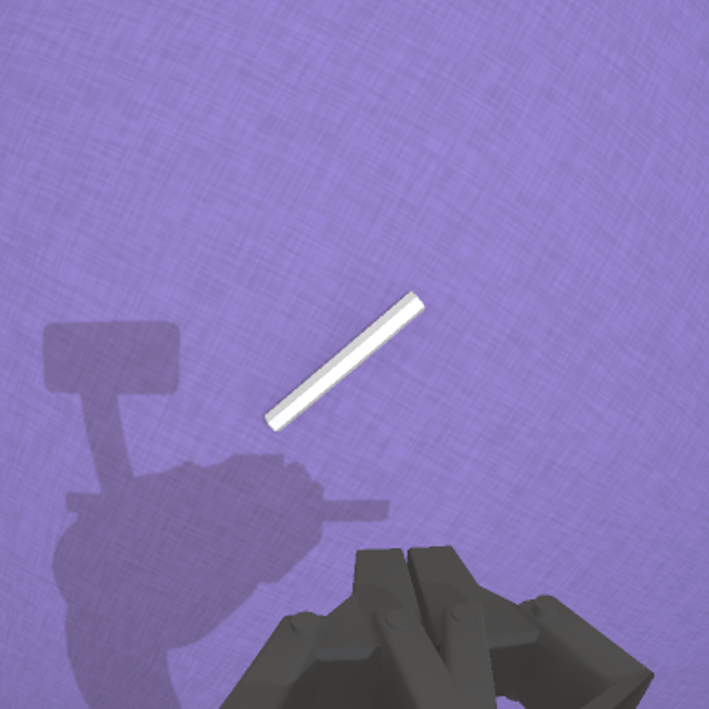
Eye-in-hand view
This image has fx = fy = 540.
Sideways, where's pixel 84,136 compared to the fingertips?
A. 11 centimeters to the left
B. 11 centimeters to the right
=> A
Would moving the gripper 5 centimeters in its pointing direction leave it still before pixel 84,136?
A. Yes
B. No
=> A
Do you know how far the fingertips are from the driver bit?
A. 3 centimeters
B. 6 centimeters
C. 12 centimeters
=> C
